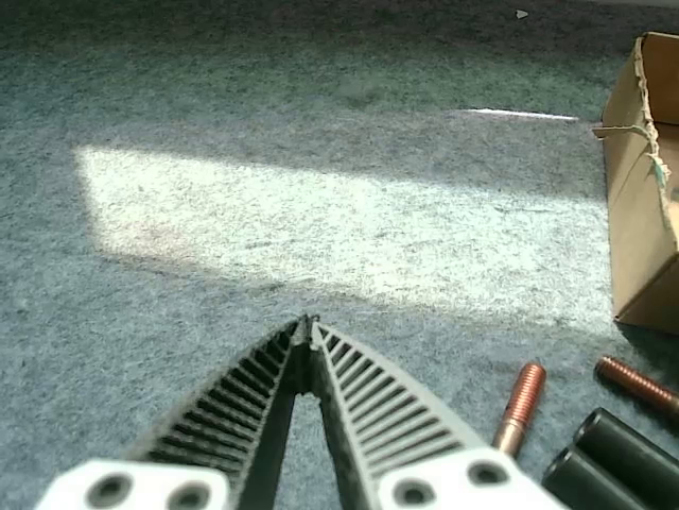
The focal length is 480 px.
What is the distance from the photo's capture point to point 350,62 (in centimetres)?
33.5

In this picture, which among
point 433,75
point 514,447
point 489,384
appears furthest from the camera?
point 433,75

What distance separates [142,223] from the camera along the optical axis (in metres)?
0.248

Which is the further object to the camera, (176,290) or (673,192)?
(673,192)

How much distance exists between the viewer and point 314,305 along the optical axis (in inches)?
8.59

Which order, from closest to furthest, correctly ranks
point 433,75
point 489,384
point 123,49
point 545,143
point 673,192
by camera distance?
point 489,384 < point 673,192 < point 545,143 < point 433,75 < point 123,49

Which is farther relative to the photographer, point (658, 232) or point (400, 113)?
point (400, 113)

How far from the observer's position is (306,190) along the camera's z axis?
26.1 cm

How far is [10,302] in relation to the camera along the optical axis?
22.1 cm

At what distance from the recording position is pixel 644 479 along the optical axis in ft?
0.530

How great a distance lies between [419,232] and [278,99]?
0.137m

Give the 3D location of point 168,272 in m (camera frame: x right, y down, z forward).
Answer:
(-0.082, 0.008, 0.230)

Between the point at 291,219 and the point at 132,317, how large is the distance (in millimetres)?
89

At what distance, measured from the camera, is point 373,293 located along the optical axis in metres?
0.221

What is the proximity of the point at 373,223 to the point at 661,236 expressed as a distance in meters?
0.123

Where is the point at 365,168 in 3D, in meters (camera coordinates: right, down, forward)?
(0.015, -0.049, 0.271)

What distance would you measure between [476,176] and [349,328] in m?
0.119

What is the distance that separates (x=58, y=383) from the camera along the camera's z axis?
0.648 ft

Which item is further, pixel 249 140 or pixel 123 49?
pixel 123 49

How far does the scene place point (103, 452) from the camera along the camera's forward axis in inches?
7.13

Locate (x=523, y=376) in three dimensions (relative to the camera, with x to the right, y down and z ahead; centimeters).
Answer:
(7.3, 4.8, 19.1)

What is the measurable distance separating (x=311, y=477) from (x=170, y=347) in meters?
0.081

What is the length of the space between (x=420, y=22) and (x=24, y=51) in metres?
0.293
